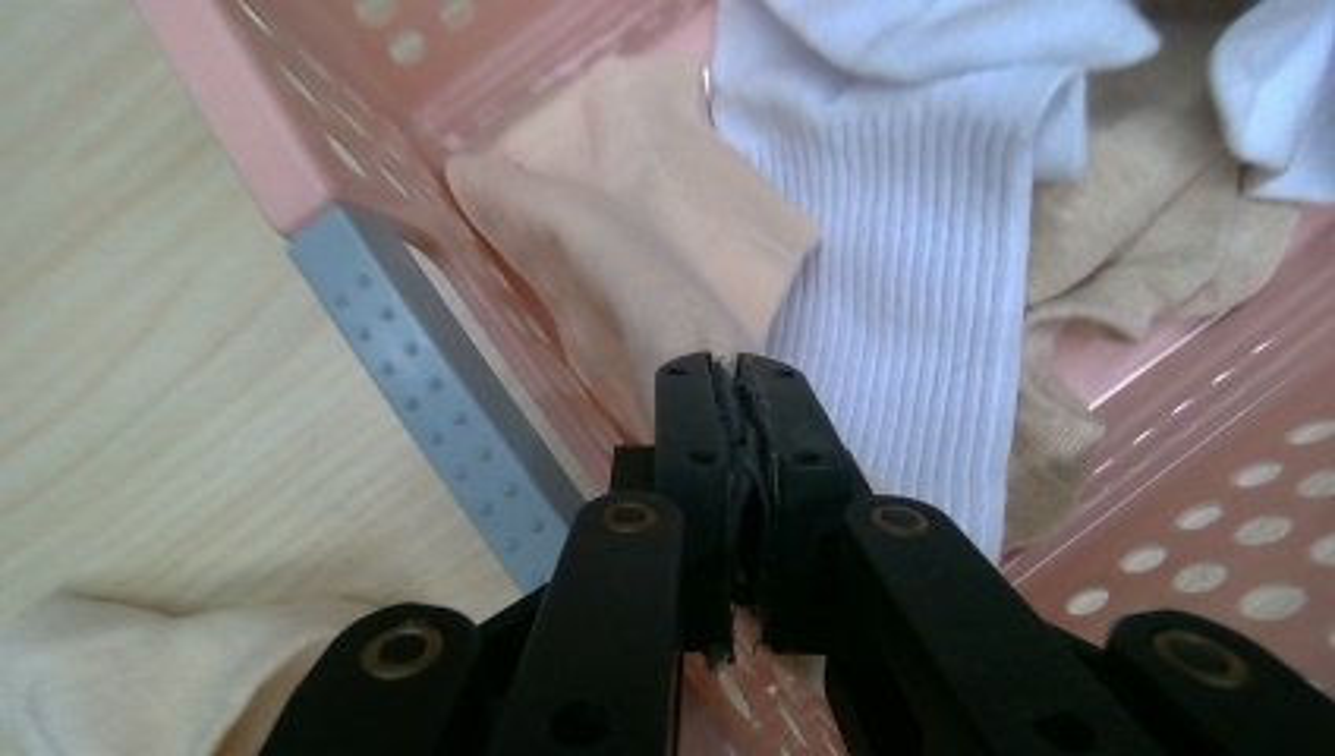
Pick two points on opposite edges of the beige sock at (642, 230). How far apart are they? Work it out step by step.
Physical size ≈ 5.9 cm
Opposite edges: (545, 301), (742, 159)
Size in the image = √((742 - 545)² + (301 - 159)²) = 243 px
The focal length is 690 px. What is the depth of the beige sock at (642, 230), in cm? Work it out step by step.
Depth = focal length × physical size / size in the image = 690 × 5.9 / 243 = 16.8 cm
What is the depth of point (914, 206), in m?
0.149
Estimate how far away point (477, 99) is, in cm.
18.0
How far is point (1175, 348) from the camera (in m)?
0.167
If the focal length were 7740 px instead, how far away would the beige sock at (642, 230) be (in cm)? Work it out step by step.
Depth = focal length × physical size / size in the image = 7740 × 5.9 / 243 = 187.9 cm
